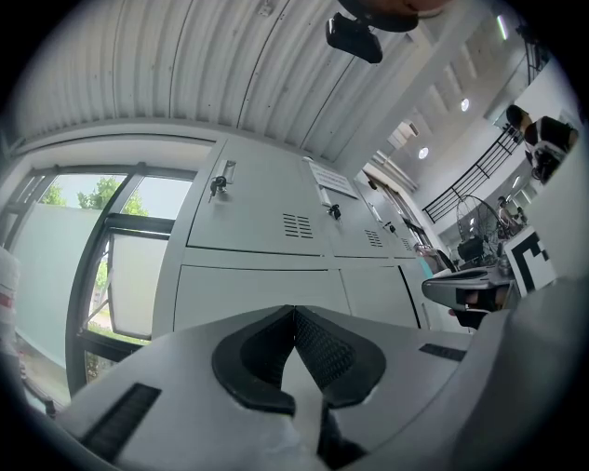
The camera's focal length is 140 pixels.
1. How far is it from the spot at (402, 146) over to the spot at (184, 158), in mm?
5982 mm.
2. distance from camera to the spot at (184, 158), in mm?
1061 mm.
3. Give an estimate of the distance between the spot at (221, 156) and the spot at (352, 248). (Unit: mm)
440 mm.
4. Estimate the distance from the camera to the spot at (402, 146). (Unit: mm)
3685 mm.
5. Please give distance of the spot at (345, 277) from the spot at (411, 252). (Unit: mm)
512 mm.
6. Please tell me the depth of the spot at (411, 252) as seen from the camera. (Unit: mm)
549 mm.
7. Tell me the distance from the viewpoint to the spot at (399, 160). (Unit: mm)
4126 mm.
